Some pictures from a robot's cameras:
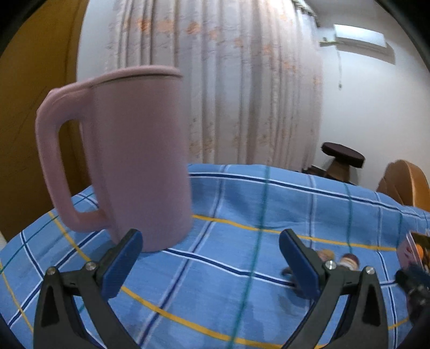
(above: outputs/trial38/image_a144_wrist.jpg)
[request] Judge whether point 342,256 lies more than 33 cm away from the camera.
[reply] No
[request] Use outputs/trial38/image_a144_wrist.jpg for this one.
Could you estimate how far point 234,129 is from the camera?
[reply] Close to 105.2 cm.
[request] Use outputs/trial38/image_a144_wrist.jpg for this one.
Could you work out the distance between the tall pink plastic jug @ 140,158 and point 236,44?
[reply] Just about 109.5 cm.
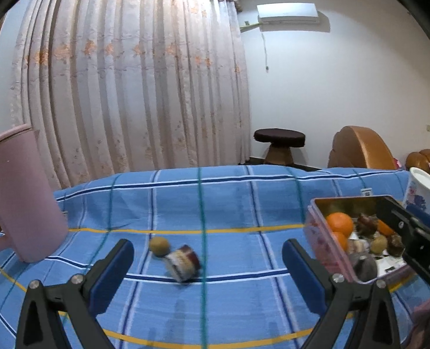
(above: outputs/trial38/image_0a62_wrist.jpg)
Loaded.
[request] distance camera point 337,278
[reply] Maybe 5.9 cm.
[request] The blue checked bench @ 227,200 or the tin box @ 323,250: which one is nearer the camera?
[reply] The tin box, it seems.
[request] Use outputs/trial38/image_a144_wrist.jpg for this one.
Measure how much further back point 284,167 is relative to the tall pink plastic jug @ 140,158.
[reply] Depth difference is 153.6 cm.
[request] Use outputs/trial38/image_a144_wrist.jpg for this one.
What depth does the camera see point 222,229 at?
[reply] The camera is 23.0 cm from point 222,229.
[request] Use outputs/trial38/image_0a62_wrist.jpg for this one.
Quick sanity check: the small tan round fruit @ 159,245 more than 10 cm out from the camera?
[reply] Yes
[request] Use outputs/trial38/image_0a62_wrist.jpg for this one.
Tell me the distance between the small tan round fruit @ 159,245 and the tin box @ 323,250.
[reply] 19.9 cm or so.
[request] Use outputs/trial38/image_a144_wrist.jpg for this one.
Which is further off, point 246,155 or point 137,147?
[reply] The more distant is point 246,155.
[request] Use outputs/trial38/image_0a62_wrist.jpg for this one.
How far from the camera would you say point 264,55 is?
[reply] Roughly 197.7 cm.
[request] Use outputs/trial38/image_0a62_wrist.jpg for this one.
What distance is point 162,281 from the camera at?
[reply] The camera is 16.7 cm from point 162,281.
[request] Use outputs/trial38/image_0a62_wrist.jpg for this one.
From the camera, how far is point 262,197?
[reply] Maybe 26.1 cm.
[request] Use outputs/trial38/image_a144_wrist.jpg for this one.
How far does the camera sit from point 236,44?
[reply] I'd say 76.1 cm.
